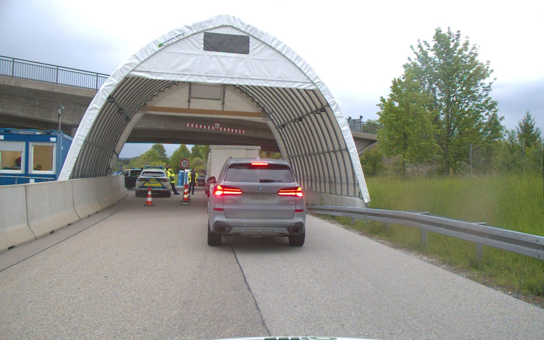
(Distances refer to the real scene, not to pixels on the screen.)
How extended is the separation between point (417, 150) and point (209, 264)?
830 inches

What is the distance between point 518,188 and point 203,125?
3002cm

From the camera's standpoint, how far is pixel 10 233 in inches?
347

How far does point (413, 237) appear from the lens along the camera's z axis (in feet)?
37.0

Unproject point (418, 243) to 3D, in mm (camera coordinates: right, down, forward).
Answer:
(3051, 1567, 9841)

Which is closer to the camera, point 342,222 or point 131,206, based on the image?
point 342,222

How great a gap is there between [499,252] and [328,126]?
36.3ft

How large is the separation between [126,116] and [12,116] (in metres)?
12.5

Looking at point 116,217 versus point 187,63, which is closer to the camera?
point 116,217

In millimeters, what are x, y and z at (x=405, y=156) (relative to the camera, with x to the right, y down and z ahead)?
(7392, -595, 26190)

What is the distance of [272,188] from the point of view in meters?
8.54

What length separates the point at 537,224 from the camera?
8.97 m

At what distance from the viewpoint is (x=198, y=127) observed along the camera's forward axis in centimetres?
3815

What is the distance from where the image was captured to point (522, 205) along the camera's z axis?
10.5m

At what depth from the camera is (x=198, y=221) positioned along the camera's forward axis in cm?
1341

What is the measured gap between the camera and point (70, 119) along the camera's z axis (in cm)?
3180

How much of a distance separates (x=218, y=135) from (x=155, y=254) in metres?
37.6

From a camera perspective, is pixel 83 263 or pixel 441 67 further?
pixel 441 67

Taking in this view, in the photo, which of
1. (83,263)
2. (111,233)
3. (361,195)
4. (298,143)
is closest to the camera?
(83,263)

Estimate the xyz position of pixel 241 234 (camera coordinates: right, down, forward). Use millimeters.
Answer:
(-662, 1226, 8721)

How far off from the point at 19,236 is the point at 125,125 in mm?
15524

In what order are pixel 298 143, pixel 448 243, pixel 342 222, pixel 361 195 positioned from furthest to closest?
pixel 298 143
pixel 361 195
pixel 342 222
pixel 448 243

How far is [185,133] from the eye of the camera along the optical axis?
1698 inches
